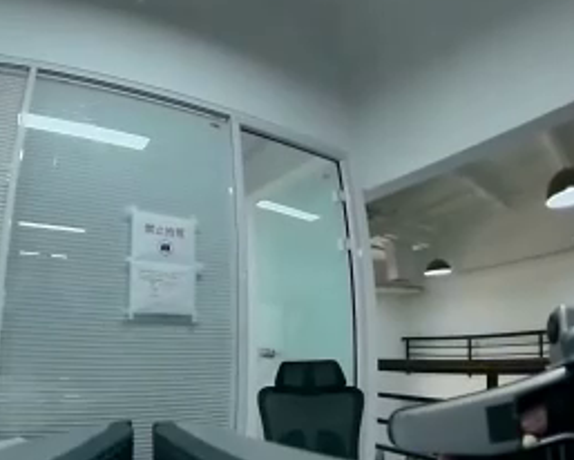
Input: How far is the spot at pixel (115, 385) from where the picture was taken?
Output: 118.1 cm.
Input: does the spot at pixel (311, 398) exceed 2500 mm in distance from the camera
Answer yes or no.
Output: No.
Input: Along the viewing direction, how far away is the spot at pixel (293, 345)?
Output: 206.2 cm.
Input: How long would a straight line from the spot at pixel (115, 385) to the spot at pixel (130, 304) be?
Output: 35.8 cm.
